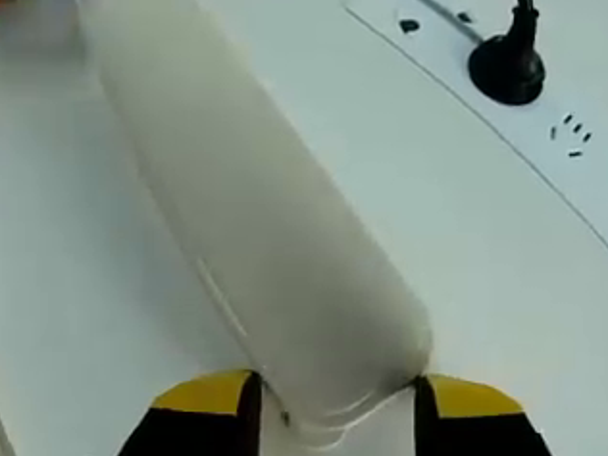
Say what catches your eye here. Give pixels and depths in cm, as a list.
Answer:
- flush socket strip (576, 139): 15.0 cm
- plug (506, 72): 14.9 cm
- long white case lid (249, 197): 14.6 cm

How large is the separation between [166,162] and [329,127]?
6.8 cm

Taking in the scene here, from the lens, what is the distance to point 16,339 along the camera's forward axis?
0.134 m

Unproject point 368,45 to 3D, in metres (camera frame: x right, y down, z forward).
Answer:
(0.029, -0.086, 0.176)

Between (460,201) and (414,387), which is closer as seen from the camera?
(414,387)

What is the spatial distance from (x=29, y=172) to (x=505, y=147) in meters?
0.217

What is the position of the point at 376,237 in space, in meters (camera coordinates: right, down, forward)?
(0.025, 0.003, 0.141)

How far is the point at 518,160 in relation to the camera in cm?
14.9

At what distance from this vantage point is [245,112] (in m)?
0.163

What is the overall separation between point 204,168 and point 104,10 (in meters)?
0.142

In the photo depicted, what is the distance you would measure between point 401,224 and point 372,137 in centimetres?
3.8

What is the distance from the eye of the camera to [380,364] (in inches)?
4.69

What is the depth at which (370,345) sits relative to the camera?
0.122 metres

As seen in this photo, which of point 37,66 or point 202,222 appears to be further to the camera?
point 37,66

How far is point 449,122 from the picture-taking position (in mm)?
157

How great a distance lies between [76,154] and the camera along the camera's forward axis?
164 mm

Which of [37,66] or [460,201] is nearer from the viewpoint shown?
[460,201]

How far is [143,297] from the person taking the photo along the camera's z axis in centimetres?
13.9
